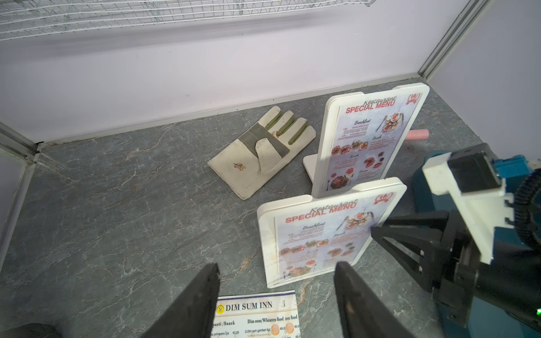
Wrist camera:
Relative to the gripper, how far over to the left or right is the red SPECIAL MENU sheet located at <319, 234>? Probably 2 in right.
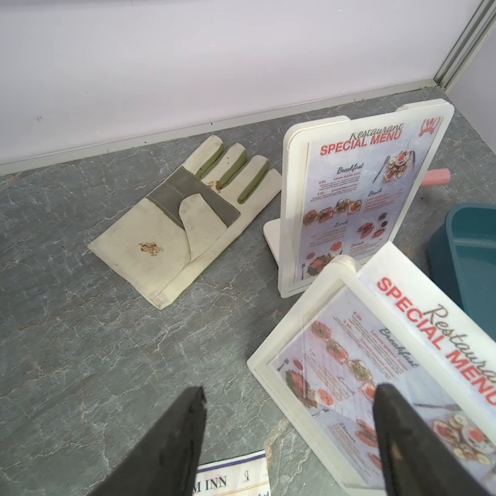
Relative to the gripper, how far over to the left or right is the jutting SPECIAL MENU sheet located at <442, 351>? Probably 3 in right.
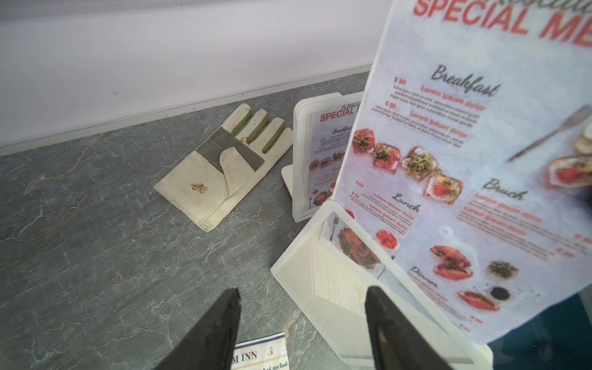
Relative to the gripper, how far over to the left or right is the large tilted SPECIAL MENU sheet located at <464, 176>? Probably 4 in right.
